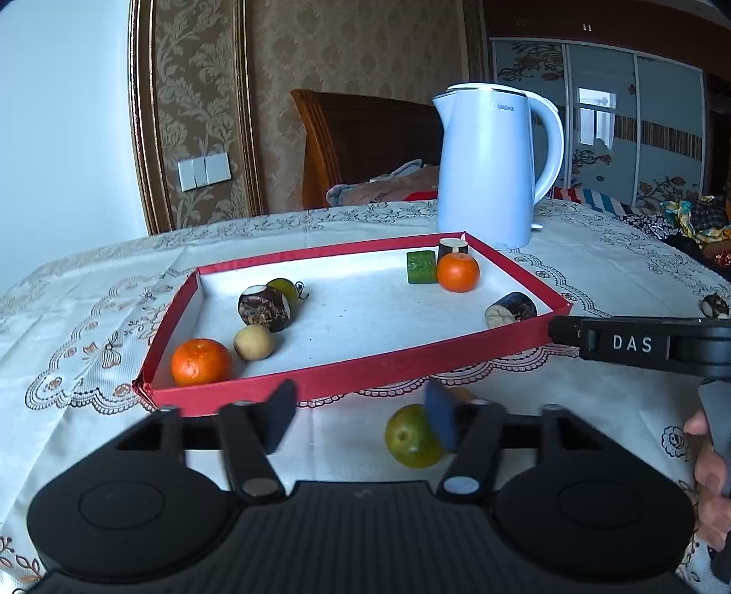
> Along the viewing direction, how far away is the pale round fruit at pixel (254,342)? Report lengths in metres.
0.247 metres from the camera.
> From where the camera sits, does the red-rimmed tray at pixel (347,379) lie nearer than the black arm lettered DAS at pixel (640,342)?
Nope
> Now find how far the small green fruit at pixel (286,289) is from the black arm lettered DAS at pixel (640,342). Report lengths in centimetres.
The distance is about 27.2 centimetres.
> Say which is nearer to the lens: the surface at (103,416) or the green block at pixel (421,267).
Pretty sure it's the surface at (103,416).
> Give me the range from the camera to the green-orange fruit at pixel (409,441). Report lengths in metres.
Depth: 0.154 metres.
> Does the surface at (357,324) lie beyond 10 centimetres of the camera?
Yep
